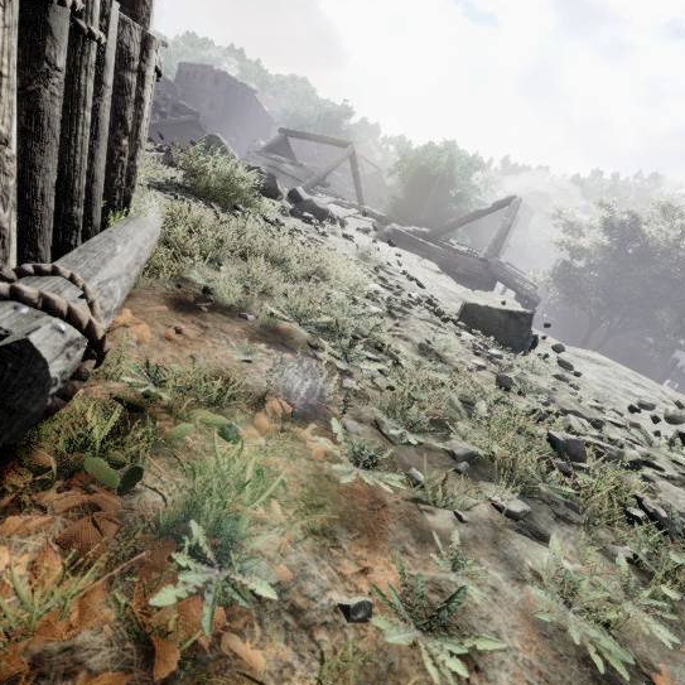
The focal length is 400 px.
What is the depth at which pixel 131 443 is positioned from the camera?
957 millimetres

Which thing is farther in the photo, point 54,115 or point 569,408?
point 569,408

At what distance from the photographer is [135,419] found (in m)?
1.12

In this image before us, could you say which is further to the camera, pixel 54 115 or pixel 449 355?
pixel 449 355

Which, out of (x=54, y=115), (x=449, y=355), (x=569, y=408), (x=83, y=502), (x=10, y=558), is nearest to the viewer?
(x=10, y=558)

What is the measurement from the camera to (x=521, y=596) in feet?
3.51

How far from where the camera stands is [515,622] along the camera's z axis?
0.99m

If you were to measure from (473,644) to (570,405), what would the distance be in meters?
2.24

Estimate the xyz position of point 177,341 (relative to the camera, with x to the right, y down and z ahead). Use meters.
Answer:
(-0.64, -0.01, 1.54)

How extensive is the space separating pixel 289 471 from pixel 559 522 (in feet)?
3.08

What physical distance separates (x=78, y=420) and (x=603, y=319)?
32704 millimetres

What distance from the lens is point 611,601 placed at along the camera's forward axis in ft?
3.84

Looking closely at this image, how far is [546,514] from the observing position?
1.43 meters

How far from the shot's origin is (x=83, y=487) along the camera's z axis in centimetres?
88

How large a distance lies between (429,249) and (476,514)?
56.5 feet

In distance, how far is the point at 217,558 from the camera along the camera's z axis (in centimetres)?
78

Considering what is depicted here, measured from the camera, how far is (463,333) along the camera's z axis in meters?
3.27

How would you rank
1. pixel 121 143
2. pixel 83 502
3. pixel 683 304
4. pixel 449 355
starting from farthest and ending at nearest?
pixel 683 304
pixel 449 355
pixel 121 143
pixel 83 502

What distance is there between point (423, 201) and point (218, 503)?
3549 cm

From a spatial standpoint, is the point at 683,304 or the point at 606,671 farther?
the point at 683,304

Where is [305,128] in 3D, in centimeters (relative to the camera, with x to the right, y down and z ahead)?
(-386, -2252, 4078)

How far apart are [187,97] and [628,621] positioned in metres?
62.8

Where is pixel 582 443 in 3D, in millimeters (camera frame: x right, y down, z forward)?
(1004, 417, 1769)
